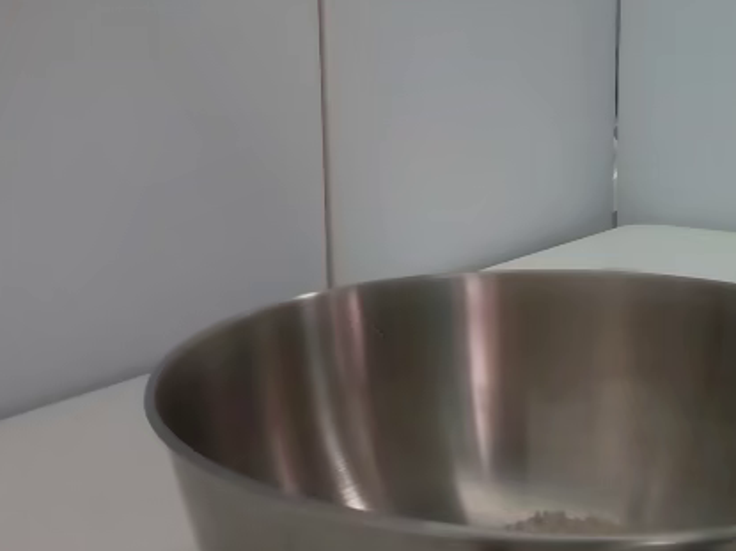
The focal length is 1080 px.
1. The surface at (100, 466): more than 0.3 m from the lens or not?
Yes
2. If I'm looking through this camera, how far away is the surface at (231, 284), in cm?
63.9 cm
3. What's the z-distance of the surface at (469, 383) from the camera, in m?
0.389 m
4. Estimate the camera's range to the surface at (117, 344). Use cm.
58.4 cm
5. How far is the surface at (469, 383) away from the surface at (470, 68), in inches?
17.6 in
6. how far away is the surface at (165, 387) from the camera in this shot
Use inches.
11.7 in
